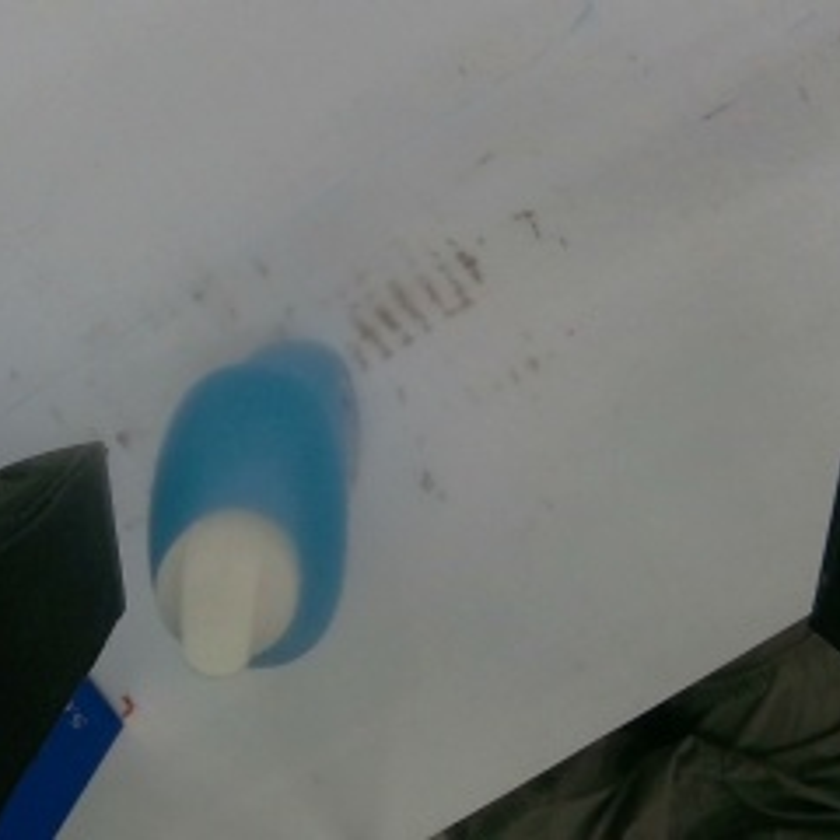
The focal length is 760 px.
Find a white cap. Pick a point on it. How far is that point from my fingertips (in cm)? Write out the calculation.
Where the fingertips would meet: at (453, 471), depth ~ 11.4 cm
White cap: at (232, 568), depth ~ 17.2 cm
Forward = object depth - fingertip depth = 17.2 - 11.4 = 5.8 cm
Right of the fingertips ~ -4.5 cm
Down from the fingertips ~ 2.6 cm
Straight-line distance = sqrt(forward**2 + right**2 + down**2) = sqrt(5.8**2 + (-4.5)**2 + 2.6**2) = 7.8 cm
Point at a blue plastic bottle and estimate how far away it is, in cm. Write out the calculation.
Pixel: (250, 481)
Edges: (152, 497), (343, 517)
Span in pixels = sqrt((343 - 152)**2 + (517 - 497)**2) = 192 px
Physical span ~ 5.2 cm
Distance from the camera = focal length * physical span / span in pixels = 760 * 5.2 / 192 = 20.6 cm
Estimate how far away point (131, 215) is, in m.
0.342
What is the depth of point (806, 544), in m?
0.374
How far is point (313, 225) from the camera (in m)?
0.344
